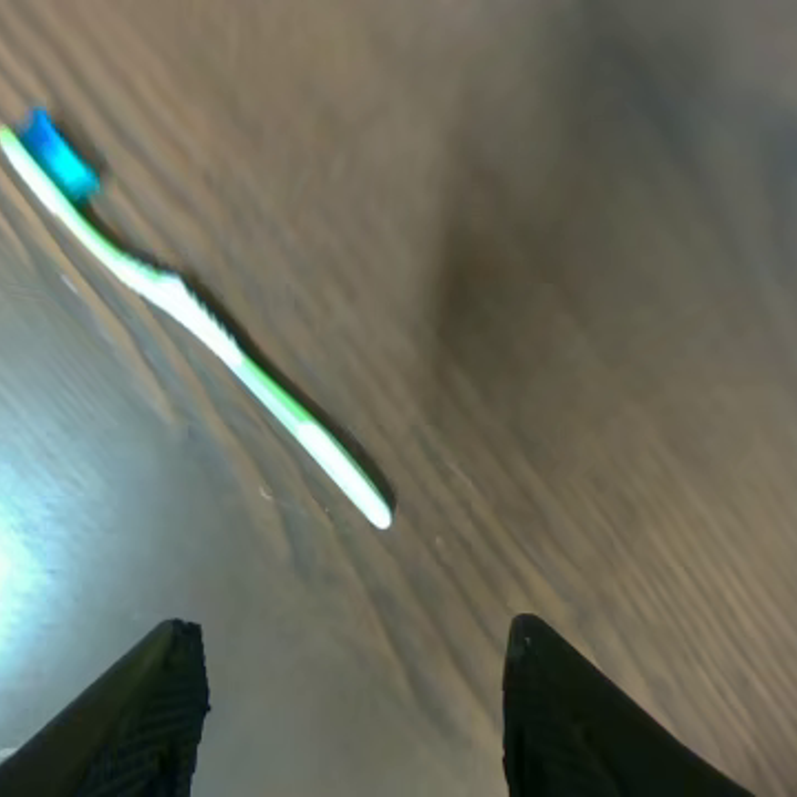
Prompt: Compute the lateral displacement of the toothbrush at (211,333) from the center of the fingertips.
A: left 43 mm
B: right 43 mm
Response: A

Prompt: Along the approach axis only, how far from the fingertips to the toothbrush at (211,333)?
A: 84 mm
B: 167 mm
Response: B

